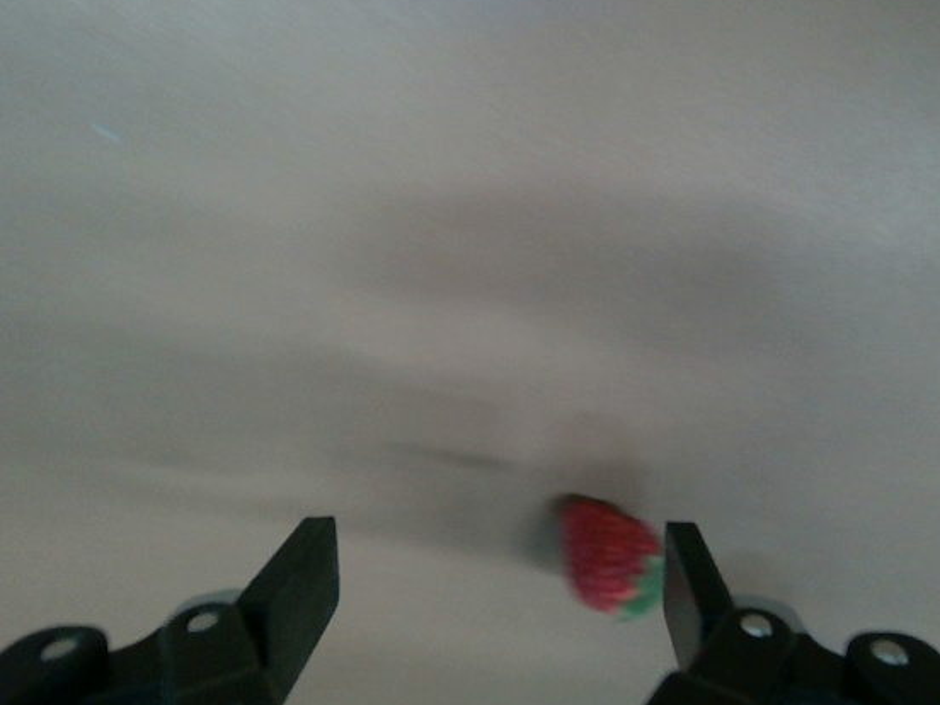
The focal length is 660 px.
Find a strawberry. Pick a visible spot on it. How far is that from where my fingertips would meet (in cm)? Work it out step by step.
Where the fingertips would meet: pixel (505, 544), depth ≈ 16.4 cm
Strawberry: pixel (608, 555), depth ≈ 20.6 cm
Forward = object depth − fingertip depth = 20.6 − 16.4 = 4.2 cm
Right of the fingertips ≈ 2.9 cm
Down from the fingertips ≈ 1.9 cm
Distance = √(forward² + right² + down²) = √(4.2² + 2.9² + 1.9²) = 5.4 cm
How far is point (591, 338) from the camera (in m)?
0.21
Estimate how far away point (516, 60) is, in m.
0.18
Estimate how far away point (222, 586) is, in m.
0.22
